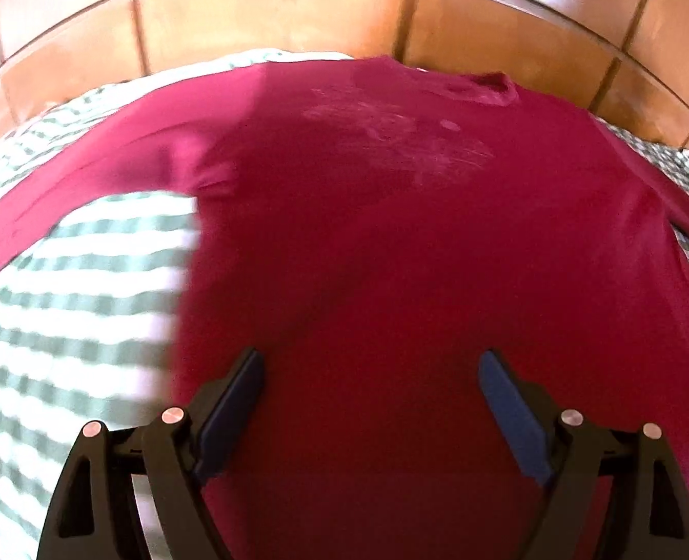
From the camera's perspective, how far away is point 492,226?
158mm

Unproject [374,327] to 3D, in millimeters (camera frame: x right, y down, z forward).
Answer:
(12, 19, 127)

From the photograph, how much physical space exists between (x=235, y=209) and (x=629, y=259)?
0.25 meters

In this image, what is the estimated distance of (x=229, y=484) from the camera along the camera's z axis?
9.2 centimetres

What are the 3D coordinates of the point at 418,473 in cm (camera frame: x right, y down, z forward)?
(2.5, 7.0, 9.6)

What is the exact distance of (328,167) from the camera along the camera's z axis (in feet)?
0.57

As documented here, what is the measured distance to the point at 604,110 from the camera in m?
0.39

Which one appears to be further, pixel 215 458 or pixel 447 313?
pixel 447 313

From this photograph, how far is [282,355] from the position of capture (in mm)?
120

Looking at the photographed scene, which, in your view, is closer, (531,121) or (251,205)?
(251,205)

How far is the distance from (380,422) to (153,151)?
0.21 meters

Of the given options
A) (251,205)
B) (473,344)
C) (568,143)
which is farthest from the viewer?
(568,143)

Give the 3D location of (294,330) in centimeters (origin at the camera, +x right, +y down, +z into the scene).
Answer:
(-2.0, 2.0, 12.5)

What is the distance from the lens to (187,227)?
17.1 cm

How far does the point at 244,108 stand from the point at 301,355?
181 millimetres

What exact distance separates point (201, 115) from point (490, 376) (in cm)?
23.9

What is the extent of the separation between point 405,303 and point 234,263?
8.1 centimetres

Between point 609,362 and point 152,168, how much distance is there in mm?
298

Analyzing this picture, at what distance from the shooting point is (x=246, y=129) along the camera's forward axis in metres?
0.19

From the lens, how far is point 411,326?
127 millimetres

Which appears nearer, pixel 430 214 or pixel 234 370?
pixel 234 370

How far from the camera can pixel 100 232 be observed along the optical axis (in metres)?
0.17

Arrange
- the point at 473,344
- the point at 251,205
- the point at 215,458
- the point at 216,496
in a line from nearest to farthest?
1. the point at 215,458
2. the point at 216,496
3. the point at 473,344
4. the point at 251,205
